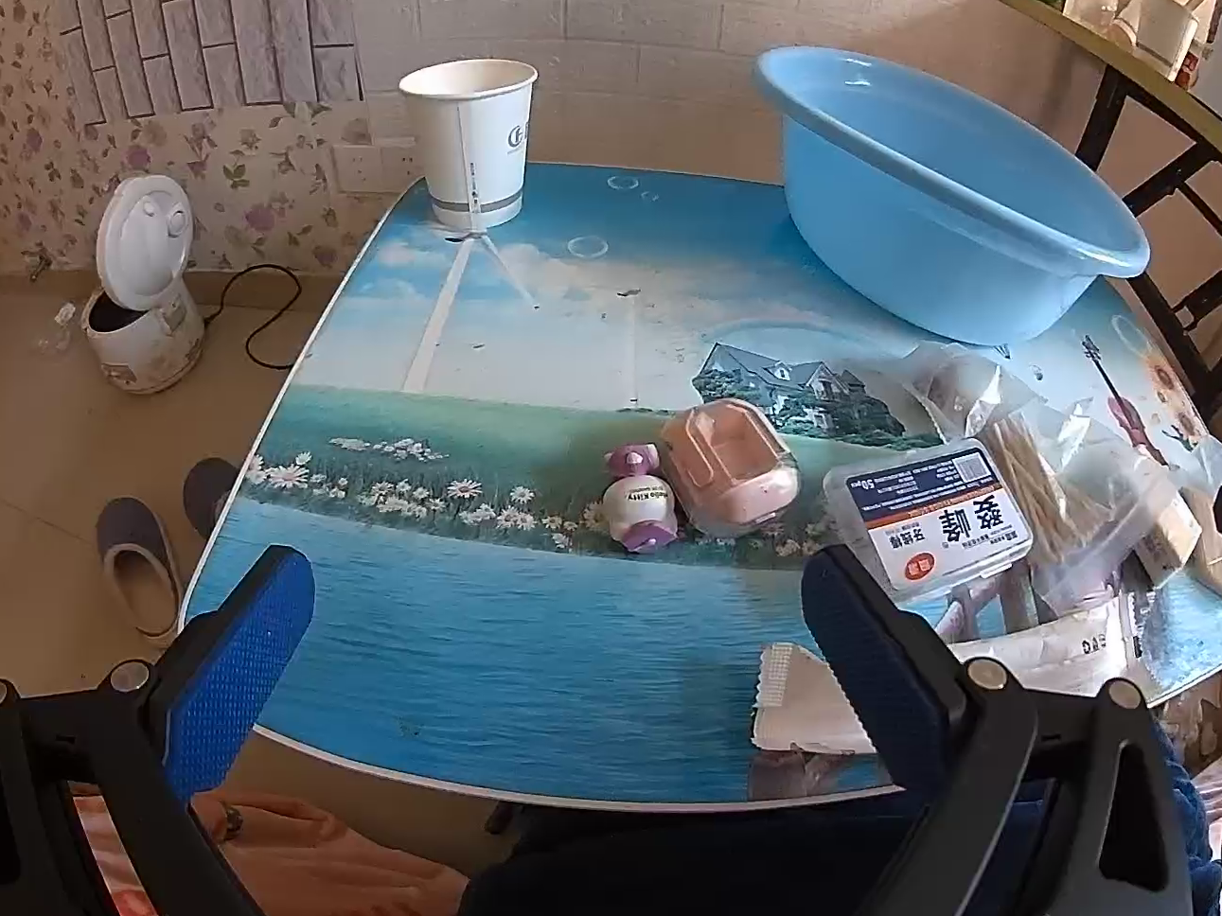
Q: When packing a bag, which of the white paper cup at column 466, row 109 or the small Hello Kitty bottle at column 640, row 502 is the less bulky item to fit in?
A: the small Hello Kitty bottle
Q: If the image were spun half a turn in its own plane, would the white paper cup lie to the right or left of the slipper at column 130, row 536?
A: left
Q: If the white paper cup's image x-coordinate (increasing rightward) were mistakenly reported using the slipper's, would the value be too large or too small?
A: too small
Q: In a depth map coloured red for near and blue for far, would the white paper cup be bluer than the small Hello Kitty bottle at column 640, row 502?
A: yes
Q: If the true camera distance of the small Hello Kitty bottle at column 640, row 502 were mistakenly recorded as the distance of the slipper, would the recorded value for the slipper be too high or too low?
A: too low
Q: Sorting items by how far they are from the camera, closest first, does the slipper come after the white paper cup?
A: yes
